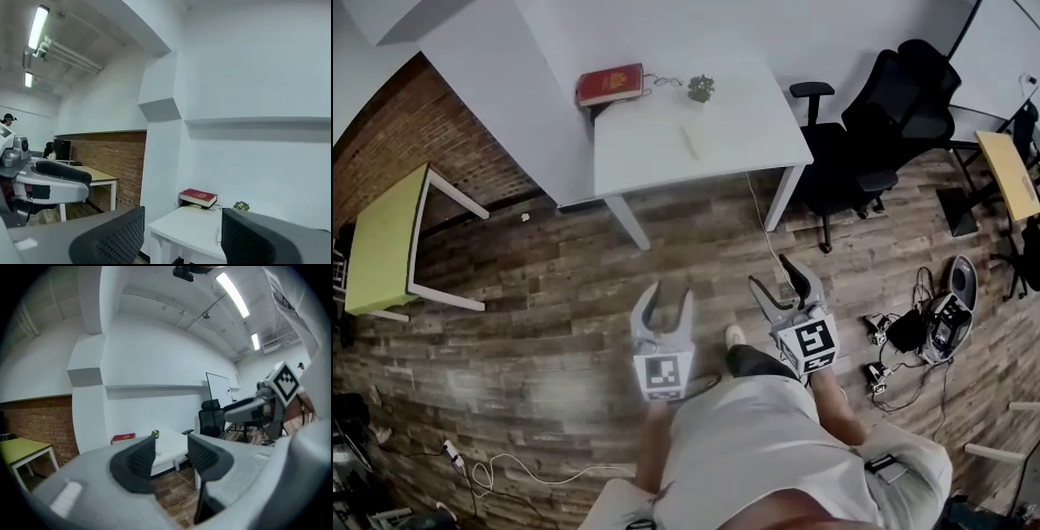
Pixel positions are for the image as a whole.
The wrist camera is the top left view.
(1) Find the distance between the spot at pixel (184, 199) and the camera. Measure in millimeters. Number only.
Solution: 947
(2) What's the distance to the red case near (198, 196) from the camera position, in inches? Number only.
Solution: 36.3
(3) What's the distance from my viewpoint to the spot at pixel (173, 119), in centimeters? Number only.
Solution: 115.0
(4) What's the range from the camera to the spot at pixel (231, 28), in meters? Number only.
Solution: 1.022
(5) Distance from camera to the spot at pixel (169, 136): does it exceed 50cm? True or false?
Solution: True
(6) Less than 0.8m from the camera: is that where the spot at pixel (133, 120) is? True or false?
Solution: False
